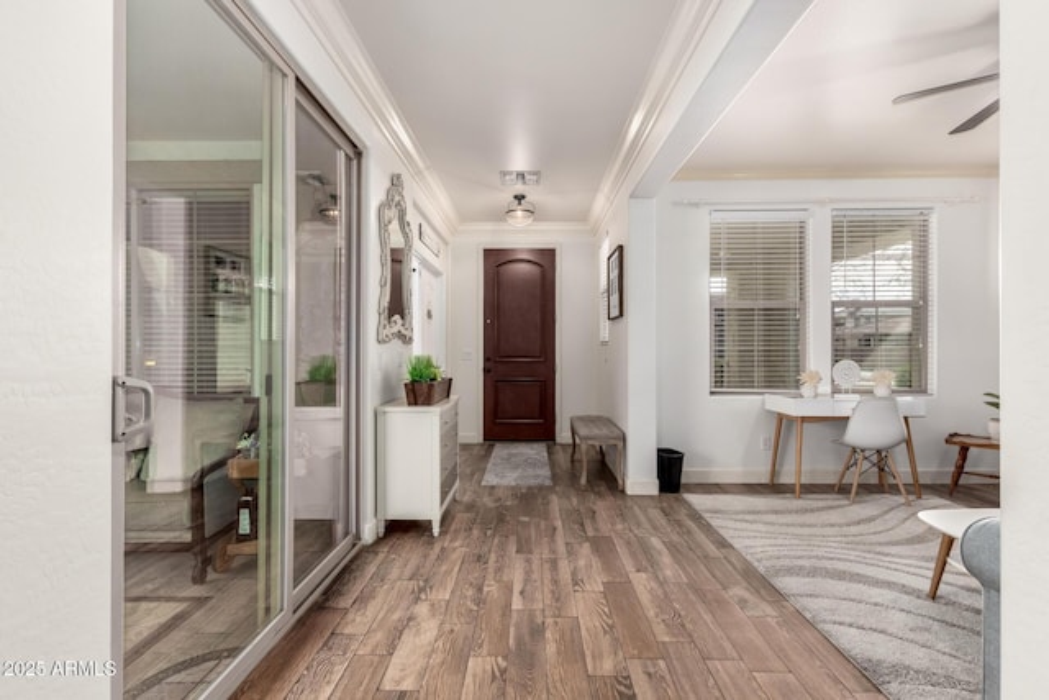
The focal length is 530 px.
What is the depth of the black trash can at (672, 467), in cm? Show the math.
Opposite edges: (670, 448), (670, 493)
Actual span ≈ 36.0 cm
Apparent span = 493 - 448 = 45 px
Distance from the camera = focal length * actual span / apparent span = 530 * 36.0 / 45 = 424.0 cm
